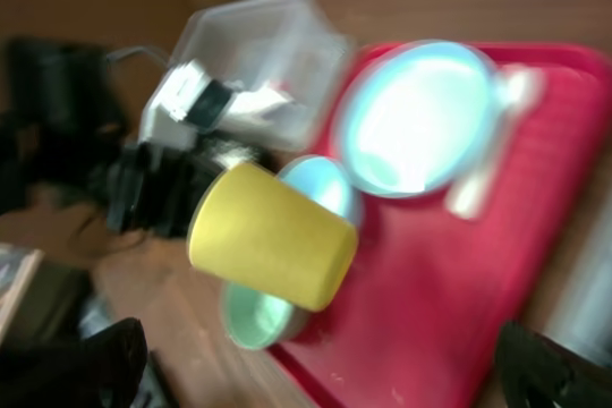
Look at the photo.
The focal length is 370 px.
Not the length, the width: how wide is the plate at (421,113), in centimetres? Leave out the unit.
18.7
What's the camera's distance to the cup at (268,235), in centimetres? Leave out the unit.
20.9
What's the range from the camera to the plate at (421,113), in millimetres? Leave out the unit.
410
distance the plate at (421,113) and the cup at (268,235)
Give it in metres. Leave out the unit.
0.273
